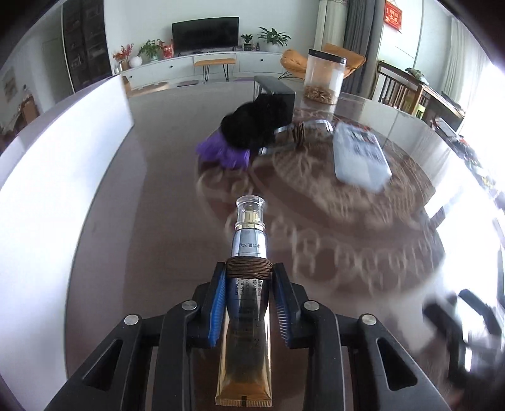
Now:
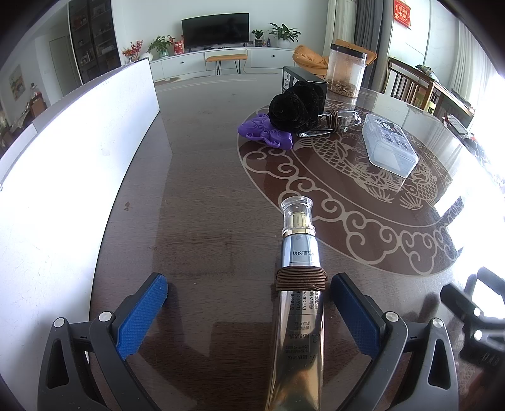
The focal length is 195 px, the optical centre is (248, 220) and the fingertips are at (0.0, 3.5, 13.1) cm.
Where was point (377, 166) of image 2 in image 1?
[343, 180]
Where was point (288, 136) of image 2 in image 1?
[246, 153]
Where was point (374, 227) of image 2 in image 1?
[329, 248]
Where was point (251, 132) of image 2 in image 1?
[208, 151]
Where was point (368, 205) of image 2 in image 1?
[326, 223]
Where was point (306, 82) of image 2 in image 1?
[269, 94]
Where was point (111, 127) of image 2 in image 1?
[80, 151]
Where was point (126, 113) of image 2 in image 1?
[95, 135]
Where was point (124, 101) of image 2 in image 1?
[93, 123]
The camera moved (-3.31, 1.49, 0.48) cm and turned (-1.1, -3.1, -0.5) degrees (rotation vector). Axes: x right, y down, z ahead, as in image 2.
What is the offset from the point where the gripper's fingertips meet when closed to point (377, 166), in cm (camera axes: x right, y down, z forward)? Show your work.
Match in image 1: (343, 180)
Lens distortion: too large to triangulate
Estimated depth: about 18.6 cm
Right of the camera: about 15.2 cm
Down from the camera: about -6.4 cm
From the fingertips = (right, down, depth) - fingertips = (15.2, -6.4, 18.6) - (0.0, 3.5, 13.1) = (15.2, -9.9, 5.5) cm
Between the fingers? no
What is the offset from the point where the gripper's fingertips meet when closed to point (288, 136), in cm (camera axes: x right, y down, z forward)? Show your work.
Match in image 1: (246, 153)
Lens distortion: too large to triangulate
Estimated depth: about 18.2 cm
Right of the camera: about 4.1 cm
Down from the camera: about -8.5 cm
From the fingertips = (right, down, depth) - fingertips = (4.1, -8.5, 18.2) - (0.0, 3.5, 13.1) = (4.1, -12.0, 5.1) cm
Between the fingers? no
